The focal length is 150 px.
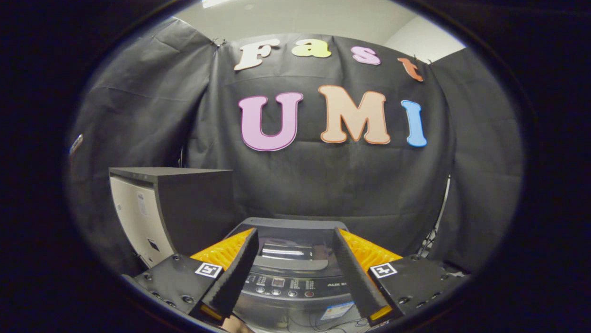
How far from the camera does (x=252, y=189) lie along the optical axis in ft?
2.243

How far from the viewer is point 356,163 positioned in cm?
61.2

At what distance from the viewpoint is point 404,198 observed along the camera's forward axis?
0.601 m

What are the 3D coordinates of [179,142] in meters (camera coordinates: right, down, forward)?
(-0.590, -0.143, 0.620)

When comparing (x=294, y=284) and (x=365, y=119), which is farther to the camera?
(x=365, y=119)

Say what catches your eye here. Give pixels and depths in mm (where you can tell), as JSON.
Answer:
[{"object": "dark cabinet", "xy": [173, 208], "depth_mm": 212}, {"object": "grey top-loading washing machine", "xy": [293, 278], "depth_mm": 240}, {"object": "stand leg", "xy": [431, 241]}]

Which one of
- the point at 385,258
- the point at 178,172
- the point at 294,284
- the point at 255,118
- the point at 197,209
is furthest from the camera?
the point at 255,118

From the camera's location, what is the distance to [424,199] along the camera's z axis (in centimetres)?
59.4

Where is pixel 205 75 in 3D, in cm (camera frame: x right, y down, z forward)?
(-52.3, -60.2, 62.3)

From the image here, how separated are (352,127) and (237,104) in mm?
540

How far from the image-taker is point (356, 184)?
0.619 meters

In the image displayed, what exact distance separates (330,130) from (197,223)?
575 mm

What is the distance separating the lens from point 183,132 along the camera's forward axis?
0.631 meters

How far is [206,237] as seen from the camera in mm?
305

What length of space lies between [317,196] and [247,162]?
1.159ft

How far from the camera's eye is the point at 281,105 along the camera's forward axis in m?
0.613

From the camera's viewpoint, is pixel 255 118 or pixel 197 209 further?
pixel 255 118

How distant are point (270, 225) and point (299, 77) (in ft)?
2.329
